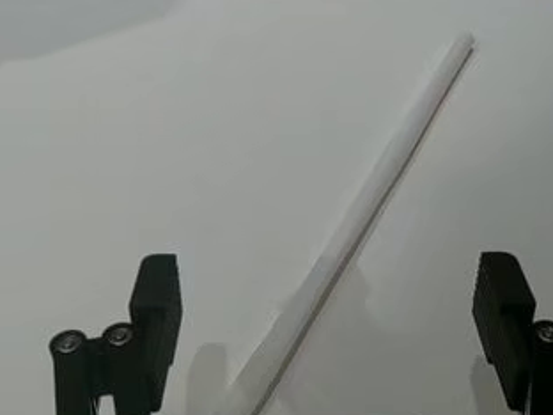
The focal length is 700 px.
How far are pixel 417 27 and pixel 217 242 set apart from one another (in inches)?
5.69

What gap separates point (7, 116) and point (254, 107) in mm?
93

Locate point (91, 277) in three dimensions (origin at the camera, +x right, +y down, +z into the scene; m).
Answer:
(-0.059, 0.022, 0.224)

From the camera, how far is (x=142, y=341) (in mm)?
154

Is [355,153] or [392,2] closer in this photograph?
[355,153]

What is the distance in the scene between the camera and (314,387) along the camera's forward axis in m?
0.205

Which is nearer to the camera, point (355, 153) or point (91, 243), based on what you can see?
point (91, 243)

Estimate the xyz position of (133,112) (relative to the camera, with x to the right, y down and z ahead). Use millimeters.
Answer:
(-54, -36, 265)

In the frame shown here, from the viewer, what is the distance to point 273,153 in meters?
0.258

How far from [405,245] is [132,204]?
0.310 feet

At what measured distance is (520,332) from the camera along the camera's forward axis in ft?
0.507

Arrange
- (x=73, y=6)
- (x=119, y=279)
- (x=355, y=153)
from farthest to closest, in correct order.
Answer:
(x=73, y=6)
(x=355, y=153)
(x=119, y=279)

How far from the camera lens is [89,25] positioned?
0.961ft

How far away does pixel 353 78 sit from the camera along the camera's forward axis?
28.5 cm

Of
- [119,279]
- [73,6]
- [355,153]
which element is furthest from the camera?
[73,6]

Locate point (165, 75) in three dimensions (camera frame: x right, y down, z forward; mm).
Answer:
(-44, -53, 279)

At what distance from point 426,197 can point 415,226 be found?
1.4 centimetres

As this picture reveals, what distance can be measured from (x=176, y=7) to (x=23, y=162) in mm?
102

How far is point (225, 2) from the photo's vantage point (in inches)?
12.18

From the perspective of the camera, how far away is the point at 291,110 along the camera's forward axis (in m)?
0.272

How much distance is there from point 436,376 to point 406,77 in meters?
0.131

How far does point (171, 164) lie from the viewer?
252 mm

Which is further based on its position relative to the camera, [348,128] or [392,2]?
[392,2]
